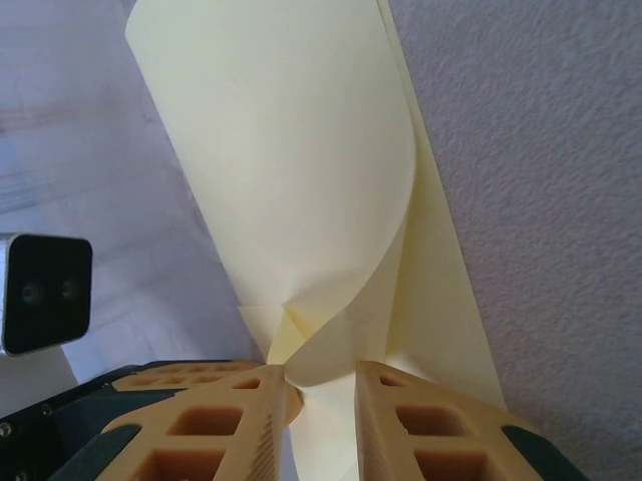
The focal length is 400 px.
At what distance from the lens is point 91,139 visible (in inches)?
8.91

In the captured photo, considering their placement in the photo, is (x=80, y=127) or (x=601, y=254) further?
(x=80, y=127)

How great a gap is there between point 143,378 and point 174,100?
3.98 inches

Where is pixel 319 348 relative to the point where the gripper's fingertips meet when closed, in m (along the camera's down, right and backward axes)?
(-0.006, 0.000, -0.008)

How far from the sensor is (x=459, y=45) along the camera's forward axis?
2.39 inches

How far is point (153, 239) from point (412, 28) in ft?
0.583

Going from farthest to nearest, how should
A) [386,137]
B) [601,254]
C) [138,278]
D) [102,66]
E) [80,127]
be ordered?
[138,278] → [80,127] → [102,66] → [386,137] → [601,254]

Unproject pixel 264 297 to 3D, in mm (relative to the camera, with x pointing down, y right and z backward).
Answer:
(21, -19, -138)

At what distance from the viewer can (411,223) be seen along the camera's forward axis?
3.15 inches

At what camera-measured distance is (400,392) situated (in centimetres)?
7.5

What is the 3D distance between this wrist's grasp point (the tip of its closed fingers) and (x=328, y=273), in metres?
0.027

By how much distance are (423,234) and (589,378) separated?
0.036 m

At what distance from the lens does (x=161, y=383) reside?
14.0 centimetres

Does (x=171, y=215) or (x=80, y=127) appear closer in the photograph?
(x=171, y=215)

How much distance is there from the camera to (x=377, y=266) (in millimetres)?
91

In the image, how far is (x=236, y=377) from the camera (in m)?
0.082

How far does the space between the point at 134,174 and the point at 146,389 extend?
0.107 meters

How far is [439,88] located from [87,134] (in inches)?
9.03

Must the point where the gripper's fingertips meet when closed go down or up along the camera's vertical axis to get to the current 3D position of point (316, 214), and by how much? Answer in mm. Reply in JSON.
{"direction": "up", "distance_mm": 40}

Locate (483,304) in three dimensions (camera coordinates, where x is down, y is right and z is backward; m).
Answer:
(0.012, 0.031, -0.074)

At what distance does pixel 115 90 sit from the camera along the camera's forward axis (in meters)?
0.172

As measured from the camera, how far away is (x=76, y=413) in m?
0.126

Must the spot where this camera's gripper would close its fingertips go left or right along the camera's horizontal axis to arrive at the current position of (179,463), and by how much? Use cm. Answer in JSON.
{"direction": "left", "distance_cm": 2.2}

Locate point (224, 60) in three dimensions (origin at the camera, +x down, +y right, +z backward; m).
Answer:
(-0.048, -0.026, -0.106)

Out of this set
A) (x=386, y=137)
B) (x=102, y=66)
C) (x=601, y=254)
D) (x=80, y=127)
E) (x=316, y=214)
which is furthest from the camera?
(x=80, y=127)

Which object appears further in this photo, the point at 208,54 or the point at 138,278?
the point at 138,278

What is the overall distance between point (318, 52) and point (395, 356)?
7.2 centimetres
